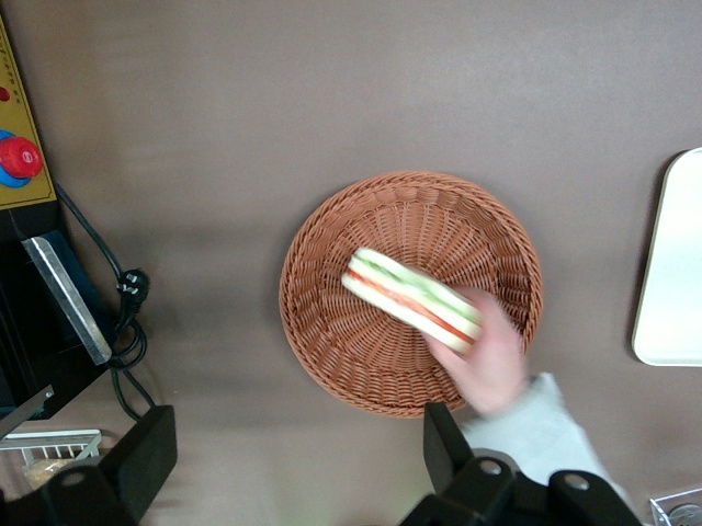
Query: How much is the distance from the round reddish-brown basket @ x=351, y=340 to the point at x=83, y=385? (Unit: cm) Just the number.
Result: 33.6
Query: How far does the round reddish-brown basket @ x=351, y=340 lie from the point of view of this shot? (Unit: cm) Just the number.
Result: 54.2
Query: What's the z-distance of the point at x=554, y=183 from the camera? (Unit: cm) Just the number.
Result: 48.8
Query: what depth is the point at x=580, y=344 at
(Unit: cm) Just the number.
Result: 54.3
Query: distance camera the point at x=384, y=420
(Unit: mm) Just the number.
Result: 588
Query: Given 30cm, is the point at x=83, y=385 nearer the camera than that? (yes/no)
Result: no
